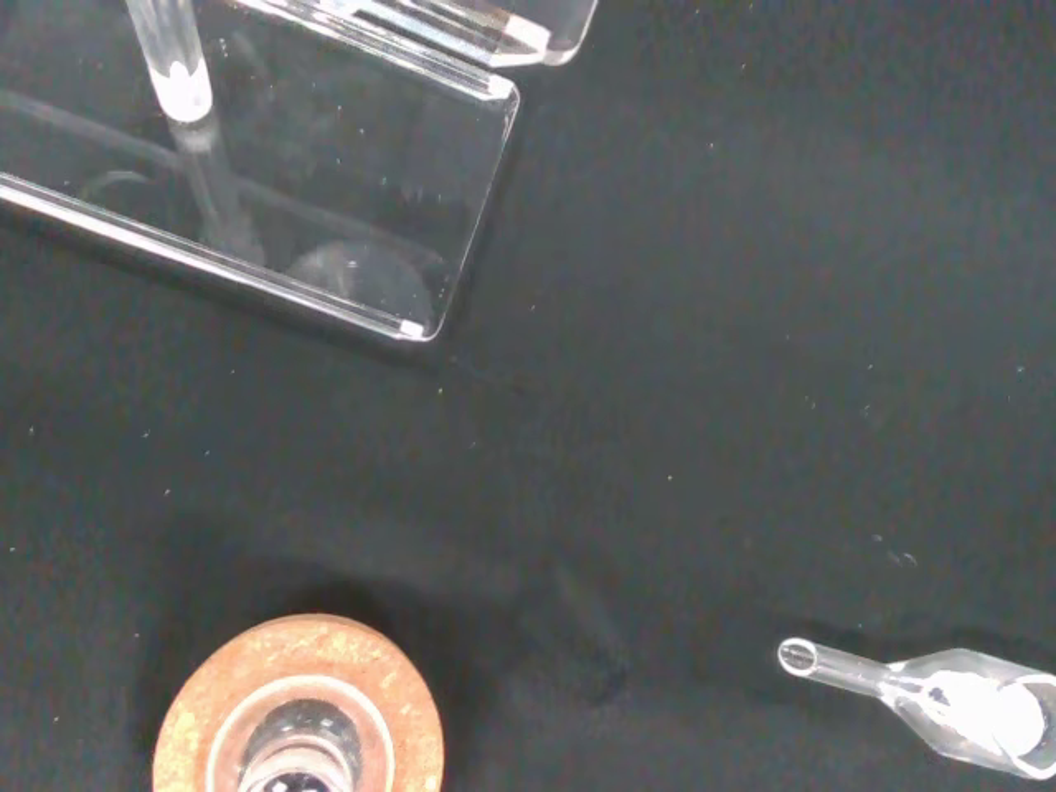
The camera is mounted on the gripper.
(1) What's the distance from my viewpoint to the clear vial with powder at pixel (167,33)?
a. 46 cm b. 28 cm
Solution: b. 28 cm
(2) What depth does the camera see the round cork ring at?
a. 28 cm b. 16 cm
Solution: a. 28 cm
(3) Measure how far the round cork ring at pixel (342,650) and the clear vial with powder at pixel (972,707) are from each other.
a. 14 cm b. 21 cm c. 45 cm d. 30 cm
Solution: b. 21 cm
